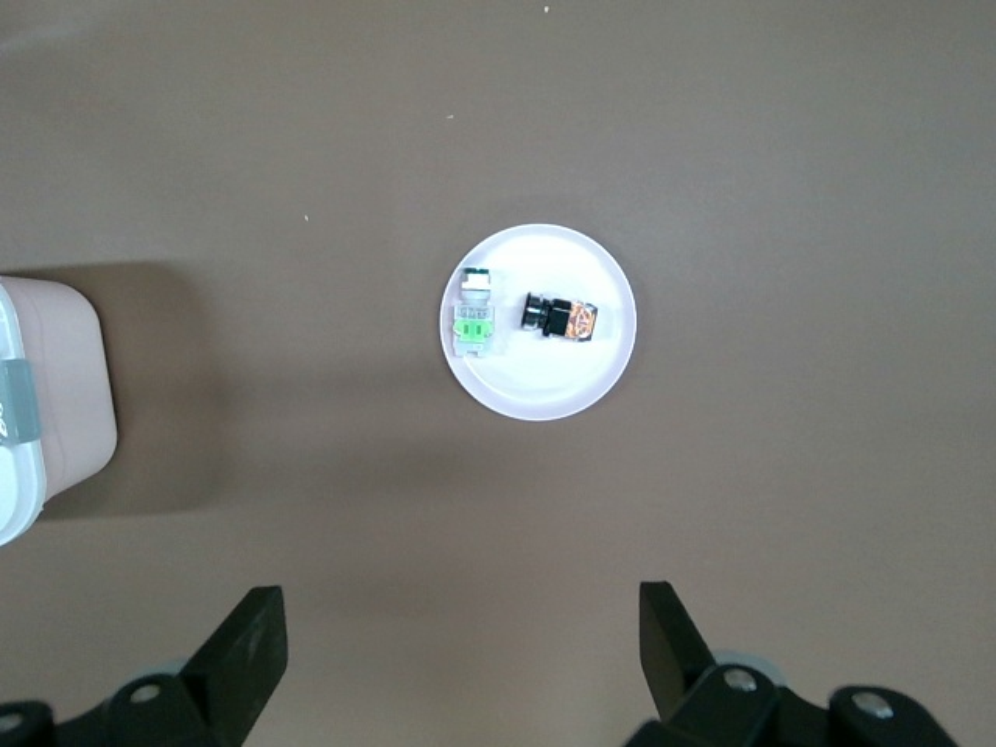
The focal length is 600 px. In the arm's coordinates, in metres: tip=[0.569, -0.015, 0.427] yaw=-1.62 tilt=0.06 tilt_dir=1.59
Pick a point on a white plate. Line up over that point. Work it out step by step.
White plate: at (534, 377)
Spot straight below the gripper: (513, 383)
Offset right in the image ≈ 0.021 m
Offset up in the image ≈ 0.006 m
Image right, in the arm's axes = (cos(yaw), sin(yaw)) = (cos(-1.62), sin(-1.62)) = (-0.049, -0.999)
Image up, in the arm's axes = (-sin(yaw), cos(yaw)) = (0.999, -0.049)
Move = offset right · image right + offset up · image up = 0.021 · (-0.049, -0.999) + 0.006 · (0.999, -0.049) = (0.005, -0.021) m
Target = tip + move = (0.569, -0.015) + (0.005, -0.021) = (0.574, -0.036) m
Length of the move = √(0.005² + (-0.021)²) = 0.022 m
Lined up to begin with (within 0.02 m)? 0.022 ≥ 0.02, so no
